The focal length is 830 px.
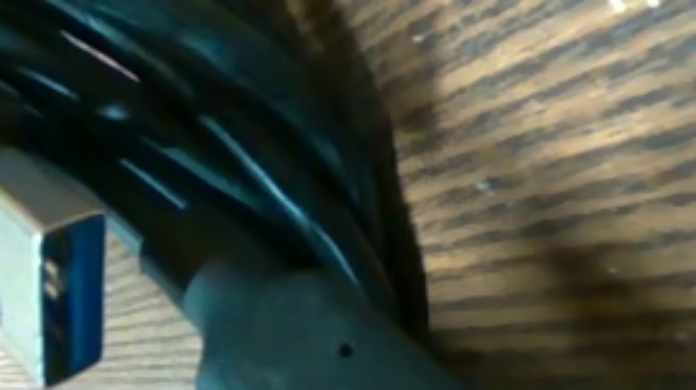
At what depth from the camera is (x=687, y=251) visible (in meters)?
0.062

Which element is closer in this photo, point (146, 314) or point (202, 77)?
point (202, 77)

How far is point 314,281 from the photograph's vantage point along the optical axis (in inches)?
3.01

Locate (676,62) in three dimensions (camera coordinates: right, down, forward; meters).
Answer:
(0.022, -0.009, 0.054)

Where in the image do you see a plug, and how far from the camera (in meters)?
(11, 256), 0.075 meters

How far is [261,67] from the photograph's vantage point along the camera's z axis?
2.93 inches

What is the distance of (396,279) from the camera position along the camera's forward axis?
8.5cm

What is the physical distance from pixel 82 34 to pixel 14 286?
0.024m

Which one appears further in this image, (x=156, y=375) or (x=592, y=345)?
(x=156, y=375)

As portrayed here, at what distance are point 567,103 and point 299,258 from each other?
0.032m

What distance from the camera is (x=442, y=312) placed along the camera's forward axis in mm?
88

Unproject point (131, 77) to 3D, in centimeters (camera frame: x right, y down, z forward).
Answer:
(-2.1, -1.1, 8.0)

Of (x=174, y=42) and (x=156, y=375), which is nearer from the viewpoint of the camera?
(x=174, y=42)

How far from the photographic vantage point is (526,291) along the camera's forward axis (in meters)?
0.077

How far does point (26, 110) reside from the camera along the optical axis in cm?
8.1

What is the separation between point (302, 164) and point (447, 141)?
0.048ft

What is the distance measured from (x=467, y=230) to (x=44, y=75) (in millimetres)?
43

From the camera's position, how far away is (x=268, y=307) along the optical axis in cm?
7.4
